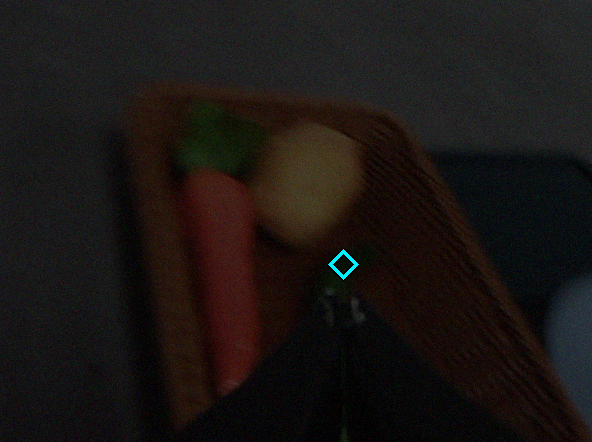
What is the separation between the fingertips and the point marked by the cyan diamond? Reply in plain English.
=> My estimate: 303mm.
